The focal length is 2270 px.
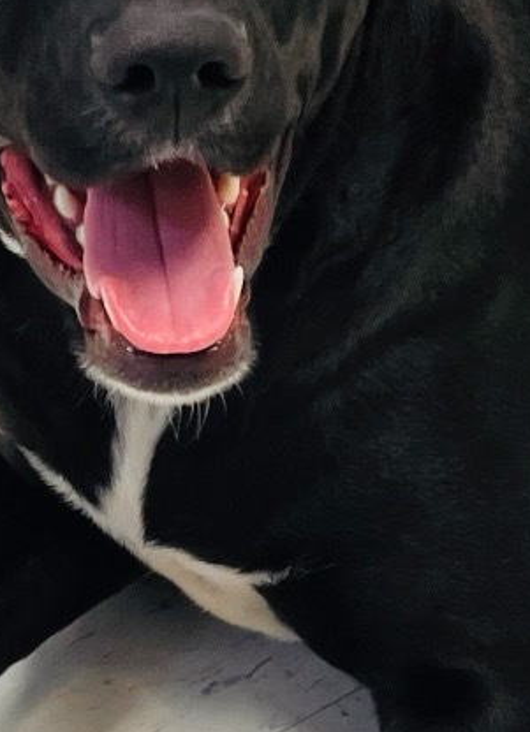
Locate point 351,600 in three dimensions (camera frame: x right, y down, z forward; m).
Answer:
(0.07, 0.18, 1.74)

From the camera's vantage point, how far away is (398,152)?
5.54ft

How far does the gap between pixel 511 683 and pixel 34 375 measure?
0.44 m

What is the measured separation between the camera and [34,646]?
1.95 m

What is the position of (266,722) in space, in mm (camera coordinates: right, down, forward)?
(2, 309, 1960)

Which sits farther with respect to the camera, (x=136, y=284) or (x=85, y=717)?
(x=85, y=717)

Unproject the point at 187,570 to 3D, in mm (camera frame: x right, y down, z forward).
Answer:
(-63, 166, 1833)

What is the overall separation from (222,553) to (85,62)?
474 millimetres

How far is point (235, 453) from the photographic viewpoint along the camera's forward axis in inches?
68.4

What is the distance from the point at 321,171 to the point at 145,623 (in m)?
0.56

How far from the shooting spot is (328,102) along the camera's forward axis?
5.38 ft

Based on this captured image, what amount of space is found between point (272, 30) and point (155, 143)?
115 millimetres

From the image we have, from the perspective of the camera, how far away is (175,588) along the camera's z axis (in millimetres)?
2080

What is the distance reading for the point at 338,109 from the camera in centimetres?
165

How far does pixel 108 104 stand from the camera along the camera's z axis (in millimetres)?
1447

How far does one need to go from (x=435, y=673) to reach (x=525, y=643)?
72 millimetres

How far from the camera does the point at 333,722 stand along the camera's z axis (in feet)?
6.44

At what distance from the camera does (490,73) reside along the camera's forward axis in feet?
5.77

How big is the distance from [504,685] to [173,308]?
40 cm
